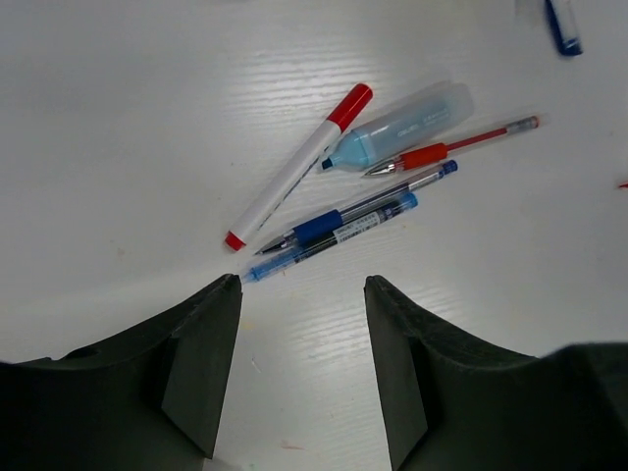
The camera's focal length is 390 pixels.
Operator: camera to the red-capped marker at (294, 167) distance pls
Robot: 22.2 cm
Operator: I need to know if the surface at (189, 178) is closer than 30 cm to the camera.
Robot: Yes
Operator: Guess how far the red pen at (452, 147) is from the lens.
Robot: 24.4 cm
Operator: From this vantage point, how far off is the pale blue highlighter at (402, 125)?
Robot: 22.7 cm
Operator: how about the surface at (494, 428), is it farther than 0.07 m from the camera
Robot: No
